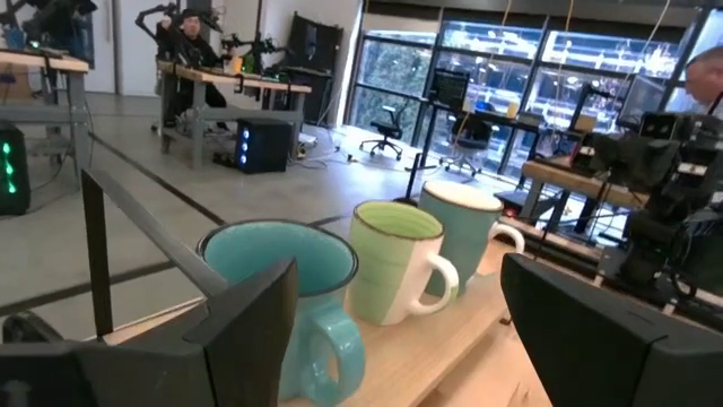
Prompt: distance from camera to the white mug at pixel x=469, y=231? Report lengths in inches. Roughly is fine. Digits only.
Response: 16

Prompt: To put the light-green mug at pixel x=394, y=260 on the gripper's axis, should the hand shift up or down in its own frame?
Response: down

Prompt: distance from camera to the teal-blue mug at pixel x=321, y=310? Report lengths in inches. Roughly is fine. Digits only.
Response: 9

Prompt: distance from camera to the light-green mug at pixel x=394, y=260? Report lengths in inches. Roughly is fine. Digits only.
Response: 13

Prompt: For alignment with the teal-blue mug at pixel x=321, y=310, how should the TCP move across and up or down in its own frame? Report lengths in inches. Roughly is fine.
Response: left 2, down 3

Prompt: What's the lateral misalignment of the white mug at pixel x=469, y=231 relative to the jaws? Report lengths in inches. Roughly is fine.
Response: right 4

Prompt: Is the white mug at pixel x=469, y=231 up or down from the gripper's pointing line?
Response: down

